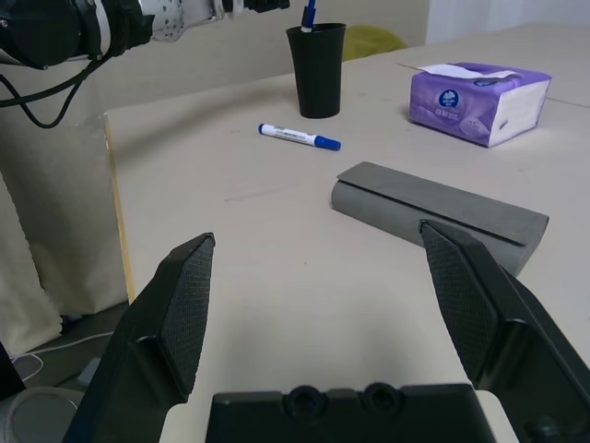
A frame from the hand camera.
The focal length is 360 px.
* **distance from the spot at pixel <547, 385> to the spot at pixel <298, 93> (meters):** 0.51
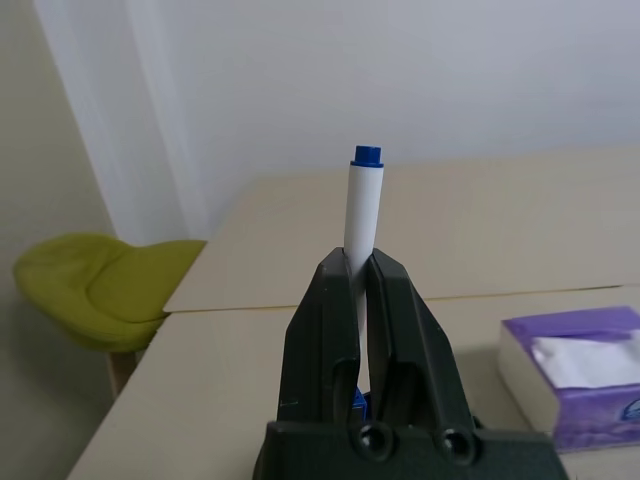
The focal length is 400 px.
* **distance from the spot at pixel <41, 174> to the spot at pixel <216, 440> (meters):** 0.95
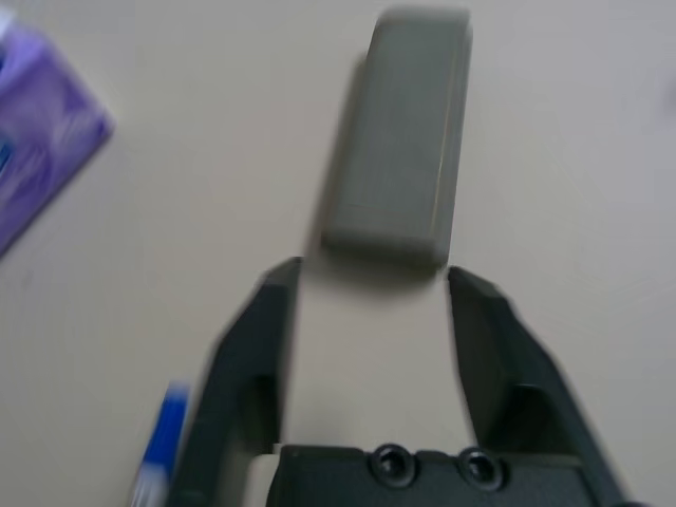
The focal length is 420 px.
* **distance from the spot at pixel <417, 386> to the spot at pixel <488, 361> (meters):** 0.10
